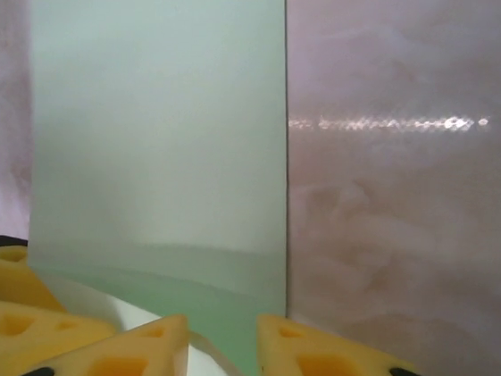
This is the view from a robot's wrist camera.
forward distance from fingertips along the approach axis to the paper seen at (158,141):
5 cm
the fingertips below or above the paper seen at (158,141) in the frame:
below
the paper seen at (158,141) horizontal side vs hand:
left
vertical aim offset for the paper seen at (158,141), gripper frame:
up by 4 cm
